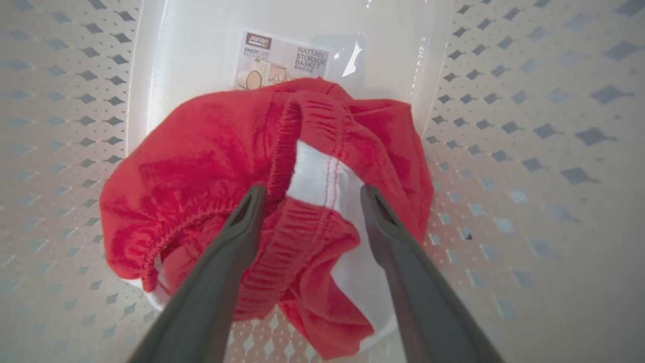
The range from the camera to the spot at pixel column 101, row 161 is 16 cm.
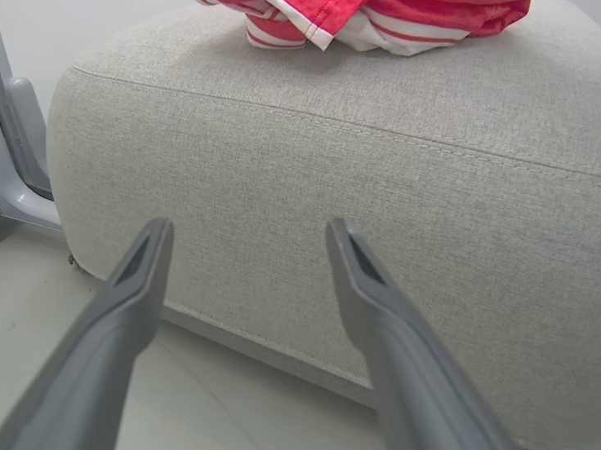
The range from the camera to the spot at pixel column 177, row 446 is 41 cm.
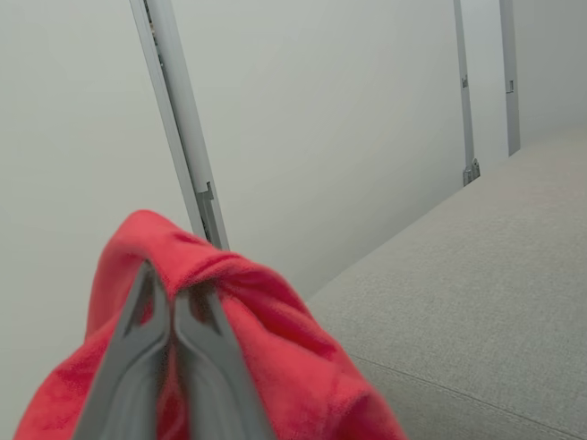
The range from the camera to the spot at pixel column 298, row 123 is 99 cm.
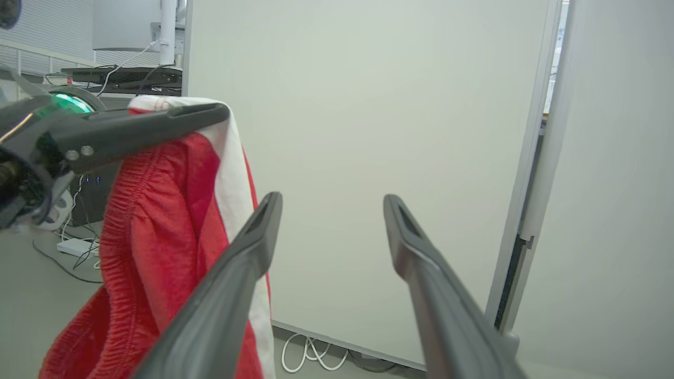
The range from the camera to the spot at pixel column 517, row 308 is 64 cm.
